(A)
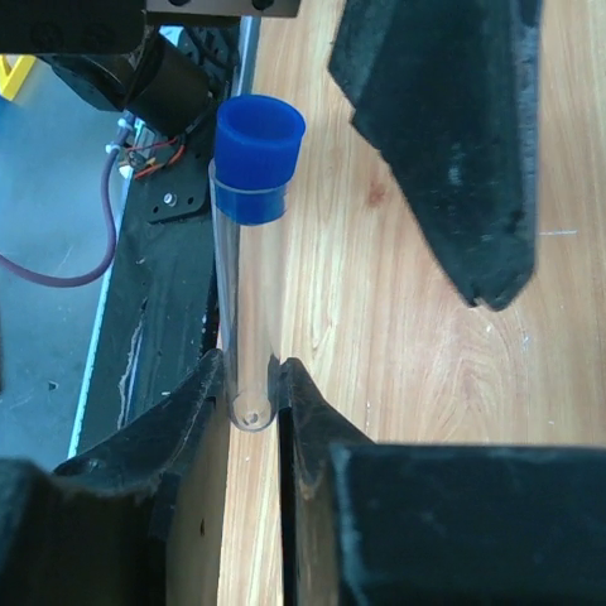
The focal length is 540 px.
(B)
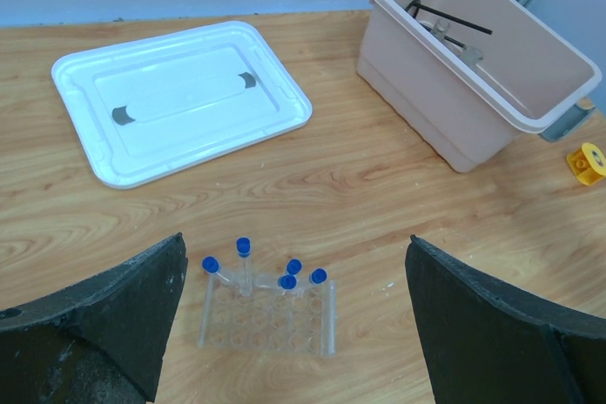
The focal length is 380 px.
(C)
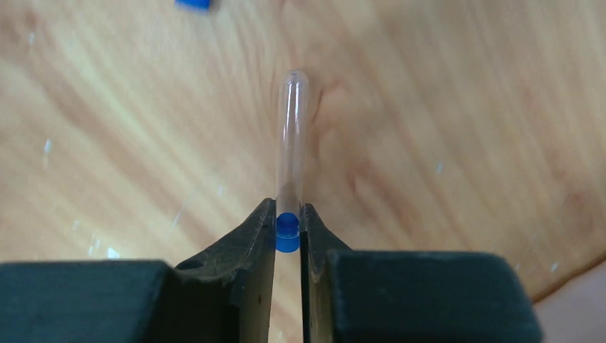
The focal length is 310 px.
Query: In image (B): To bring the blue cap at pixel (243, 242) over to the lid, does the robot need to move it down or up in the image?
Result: up
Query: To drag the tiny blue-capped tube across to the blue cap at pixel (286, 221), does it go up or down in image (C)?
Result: down
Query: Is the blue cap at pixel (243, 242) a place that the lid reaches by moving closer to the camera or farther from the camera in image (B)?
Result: closer
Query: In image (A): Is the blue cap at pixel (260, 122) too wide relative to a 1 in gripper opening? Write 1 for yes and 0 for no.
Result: 0
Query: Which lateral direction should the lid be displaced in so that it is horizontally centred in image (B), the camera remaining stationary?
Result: right
